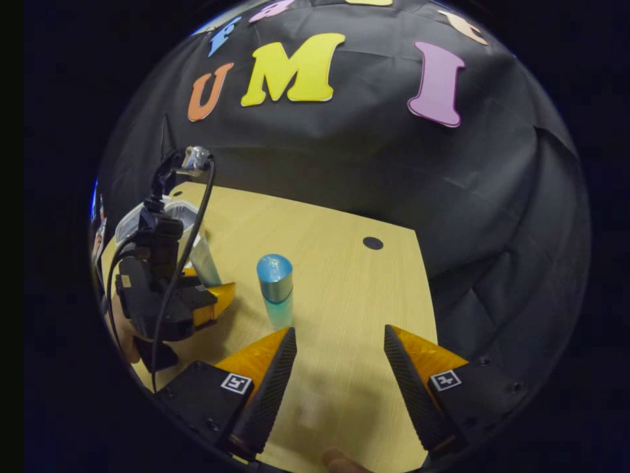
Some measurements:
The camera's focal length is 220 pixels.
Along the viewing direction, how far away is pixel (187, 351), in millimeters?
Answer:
Around 239 mm.
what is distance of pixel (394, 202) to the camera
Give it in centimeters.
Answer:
Pixel (394, 202) sits about 64.5 cm away.
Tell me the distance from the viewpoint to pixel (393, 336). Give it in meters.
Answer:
The camera is 0.117 m from pixel (393, 336).
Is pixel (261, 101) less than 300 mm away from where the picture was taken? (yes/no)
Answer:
no
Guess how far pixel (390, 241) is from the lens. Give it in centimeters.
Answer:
57.1 cm.
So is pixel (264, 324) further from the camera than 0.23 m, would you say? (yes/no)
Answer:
yes
